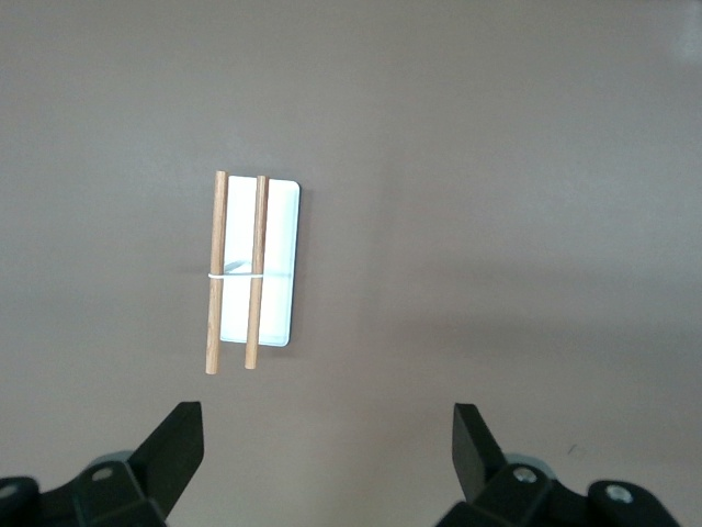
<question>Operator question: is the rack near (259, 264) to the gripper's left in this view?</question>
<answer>yes</answer>
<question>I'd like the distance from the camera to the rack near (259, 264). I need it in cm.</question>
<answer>52.5</answer>
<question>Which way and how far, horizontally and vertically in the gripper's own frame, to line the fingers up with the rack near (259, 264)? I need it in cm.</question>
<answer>left: 10.8 / up: 3.6</answer>
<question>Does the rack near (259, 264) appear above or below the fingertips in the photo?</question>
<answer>above</answer>
